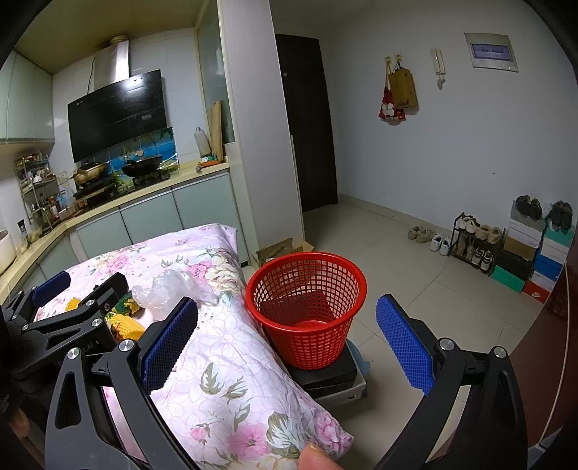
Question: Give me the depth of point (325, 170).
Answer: It's about 2442 mm away.

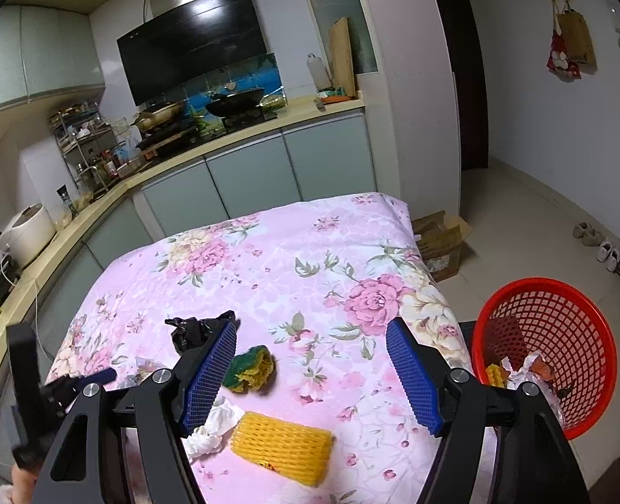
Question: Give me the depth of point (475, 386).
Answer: It's about 64 mm away.

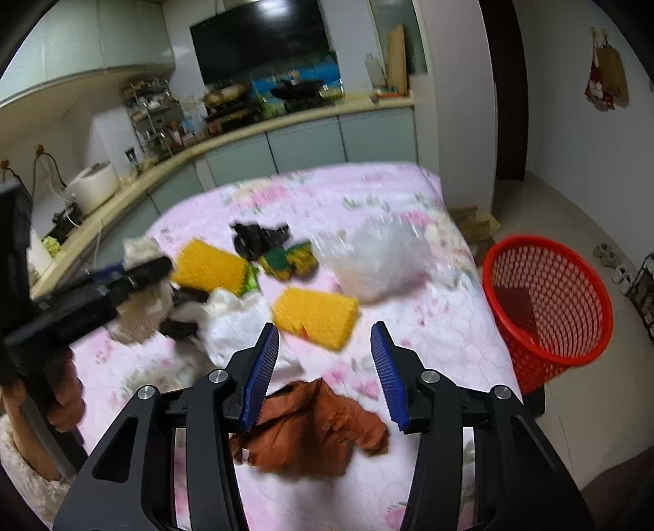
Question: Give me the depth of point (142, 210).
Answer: It's about 769 mm away.

